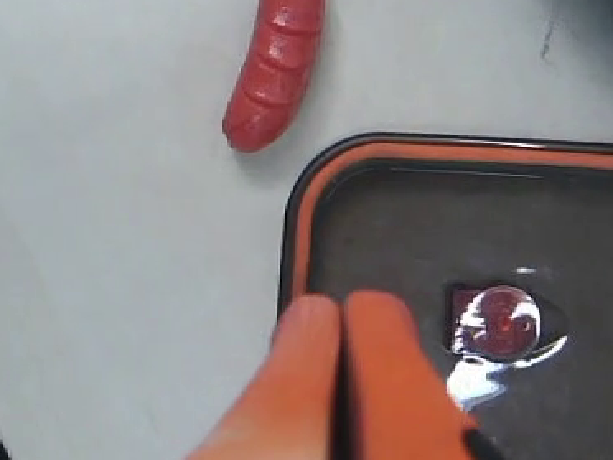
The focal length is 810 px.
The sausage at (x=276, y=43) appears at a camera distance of 32.6 cm.
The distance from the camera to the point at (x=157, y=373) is 35.1 cm.
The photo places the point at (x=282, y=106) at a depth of 33.0 cm.
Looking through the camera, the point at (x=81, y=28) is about 35.2 cm away.
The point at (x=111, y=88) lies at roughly 35.2 cm from the camera.
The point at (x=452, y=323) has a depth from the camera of 34.8 cm.
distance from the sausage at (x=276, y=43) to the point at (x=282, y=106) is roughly 2.6 cm
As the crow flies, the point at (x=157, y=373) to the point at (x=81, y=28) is 15.0 cm.
